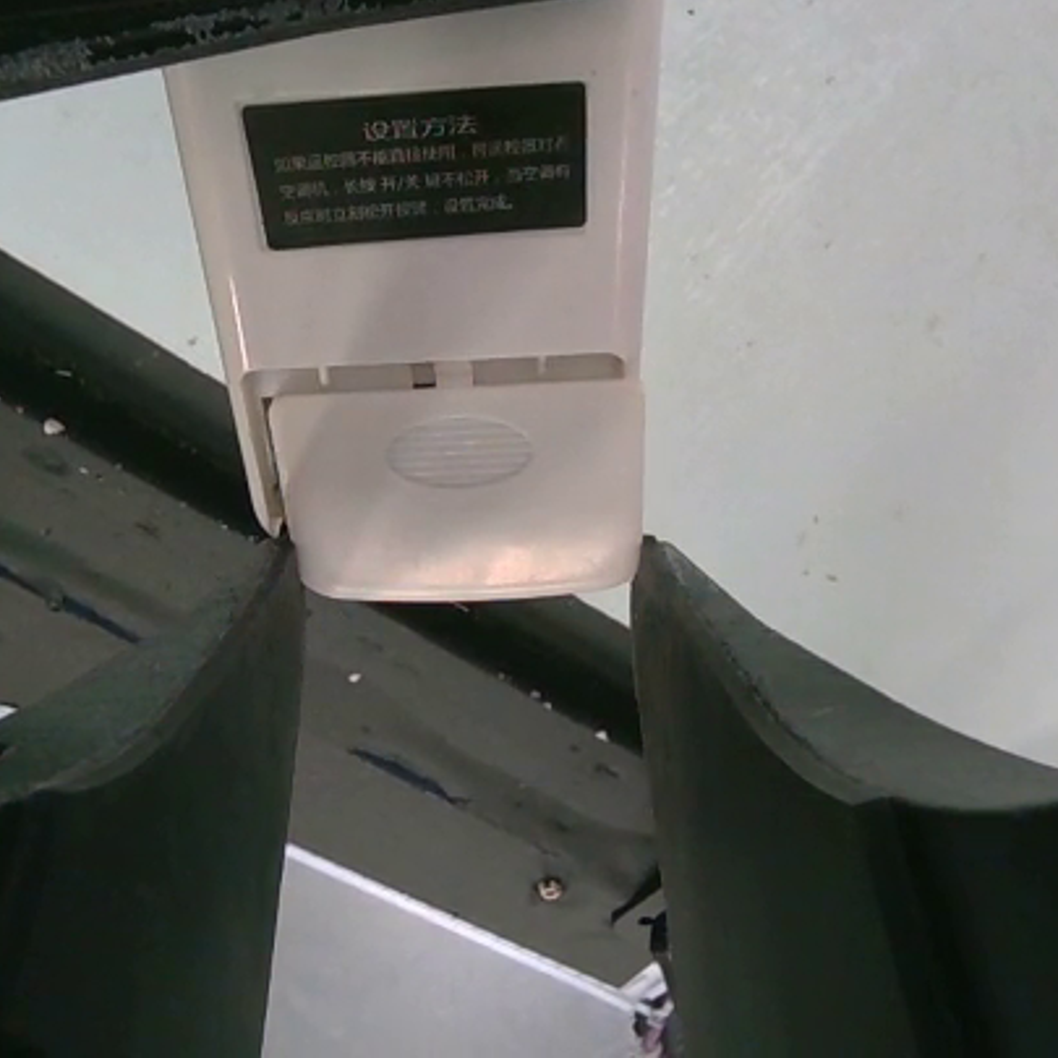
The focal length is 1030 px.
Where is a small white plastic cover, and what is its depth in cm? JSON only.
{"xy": [429, 495], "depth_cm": 13.5}
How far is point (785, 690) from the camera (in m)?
0.088
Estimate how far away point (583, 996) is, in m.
0.450
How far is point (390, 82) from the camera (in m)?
0.107
